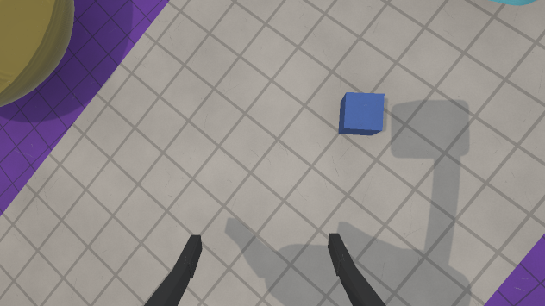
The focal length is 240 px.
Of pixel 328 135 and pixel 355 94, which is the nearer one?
pixel 355 94

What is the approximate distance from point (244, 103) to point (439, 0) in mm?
157

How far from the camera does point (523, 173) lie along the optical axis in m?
0.158

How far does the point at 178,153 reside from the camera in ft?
0.615

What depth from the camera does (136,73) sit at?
196mm

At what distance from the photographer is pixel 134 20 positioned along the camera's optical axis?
0.200 m

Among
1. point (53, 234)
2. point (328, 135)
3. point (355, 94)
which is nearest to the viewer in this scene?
point (355, 94)

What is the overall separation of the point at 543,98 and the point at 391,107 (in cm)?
9.6

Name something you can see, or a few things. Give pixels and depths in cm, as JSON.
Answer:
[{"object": "cube", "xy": [361, 114], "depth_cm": 15.0}]

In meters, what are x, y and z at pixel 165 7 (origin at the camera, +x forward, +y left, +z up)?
(0.198, 0.087, 0.119)

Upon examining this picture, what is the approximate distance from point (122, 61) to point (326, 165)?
0.601 feet

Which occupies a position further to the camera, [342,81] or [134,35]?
[134,35]

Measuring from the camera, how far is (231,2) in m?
0.191

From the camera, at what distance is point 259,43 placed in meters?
0.186

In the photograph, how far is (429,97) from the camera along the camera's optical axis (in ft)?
0.552

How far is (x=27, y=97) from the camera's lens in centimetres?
20.7

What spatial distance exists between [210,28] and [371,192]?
17.3cm

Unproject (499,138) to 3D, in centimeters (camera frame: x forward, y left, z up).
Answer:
(16.1, -15.2, 1.0)
